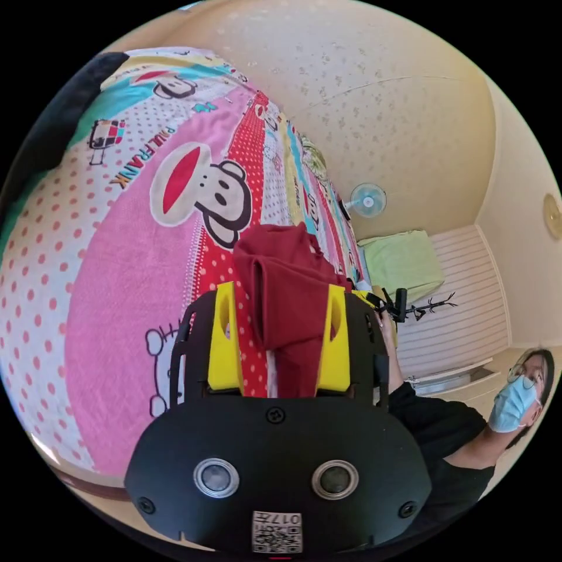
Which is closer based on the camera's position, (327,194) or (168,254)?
(168,254)

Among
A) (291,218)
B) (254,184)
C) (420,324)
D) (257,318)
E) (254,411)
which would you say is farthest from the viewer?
(420,324)

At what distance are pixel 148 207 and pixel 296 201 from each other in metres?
0.46

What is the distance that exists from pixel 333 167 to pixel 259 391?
1766 mm

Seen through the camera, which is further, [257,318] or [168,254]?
[257,318]

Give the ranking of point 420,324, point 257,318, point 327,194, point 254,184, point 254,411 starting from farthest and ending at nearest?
point 420,324 → point 327,194 → point 254,184 → point 257,318 → point 254,411

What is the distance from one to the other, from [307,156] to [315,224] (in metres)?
0.70

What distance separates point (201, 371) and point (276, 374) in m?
0.19

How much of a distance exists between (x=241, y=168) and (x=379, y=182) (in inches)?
71.03

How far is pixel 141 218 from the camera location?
12.6cm

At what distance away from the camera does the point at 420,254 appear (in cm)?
194.1

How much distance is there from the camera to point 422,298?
2.00 meters

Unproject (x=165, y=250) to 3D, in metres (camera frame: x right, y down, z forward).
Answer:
(-0.122, -0.038, 0.145)

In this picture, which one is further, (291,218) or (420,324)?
(420,324)

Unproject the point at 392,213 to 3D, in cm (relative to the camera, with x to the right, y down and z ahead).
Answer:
(146.3, -97.4, 180.1)

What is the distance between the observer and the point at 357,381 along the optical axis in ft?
0.20

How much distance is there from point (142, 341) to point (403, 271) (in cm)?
267.1

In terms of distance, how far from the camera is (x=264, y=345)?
0.21 metres

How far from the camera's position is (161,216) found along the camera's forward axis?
5.84 inches

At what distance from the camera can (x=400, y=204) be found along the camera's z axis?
1.64m

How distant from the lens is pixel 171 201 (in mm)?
161

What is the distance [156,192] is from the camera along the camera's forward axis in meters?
0.14

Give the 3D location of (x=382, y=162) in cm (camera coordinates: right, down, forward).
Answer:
(97.1, -120.8, 116.4)
